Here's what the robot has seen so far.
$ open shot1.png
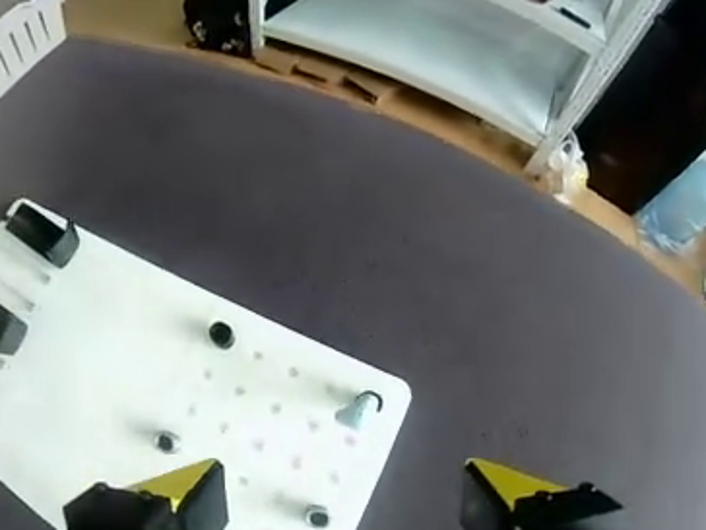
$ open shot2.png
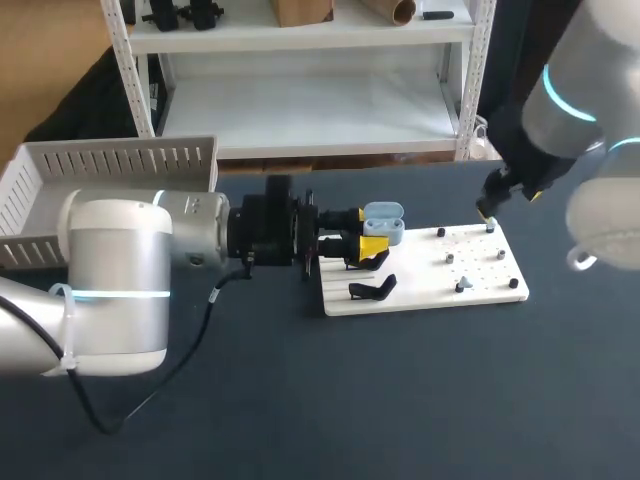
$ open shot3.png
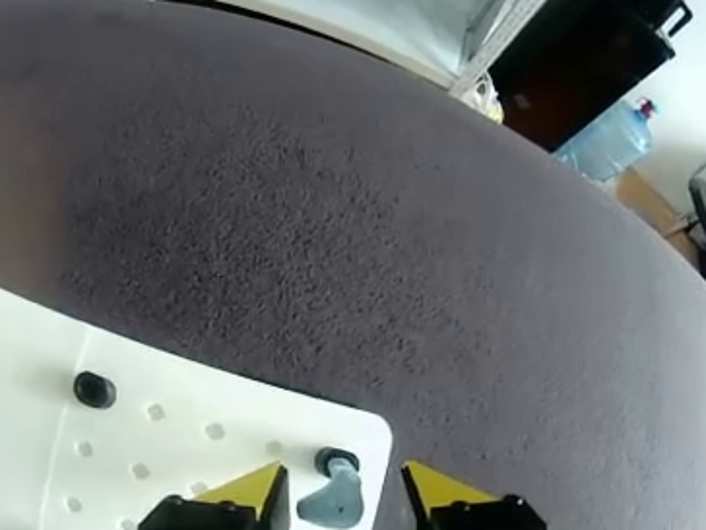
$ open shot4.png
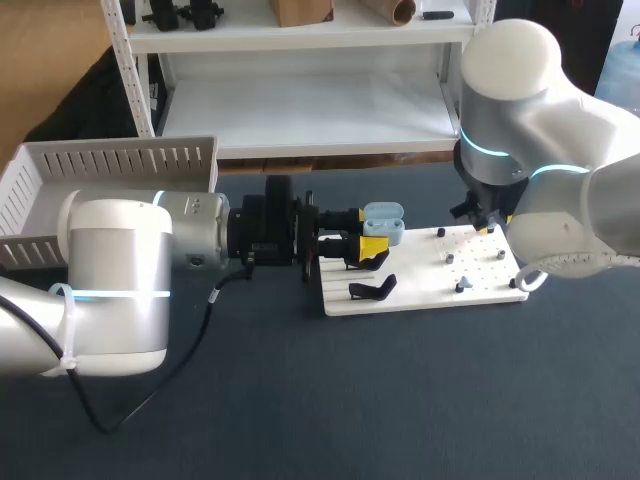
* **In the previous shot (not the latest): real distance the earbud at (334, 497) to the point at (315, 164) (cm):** 13
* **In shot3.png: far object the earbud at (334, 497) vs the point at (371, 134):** point at (371, 134)
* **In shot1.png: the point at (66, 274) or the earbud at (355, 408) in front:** earbud at (355, 408)
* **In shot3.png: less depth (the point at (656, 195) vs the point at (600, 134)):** point at (600, 134)
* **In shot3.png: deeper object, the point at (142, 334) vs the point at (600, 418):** point at (600, 418)
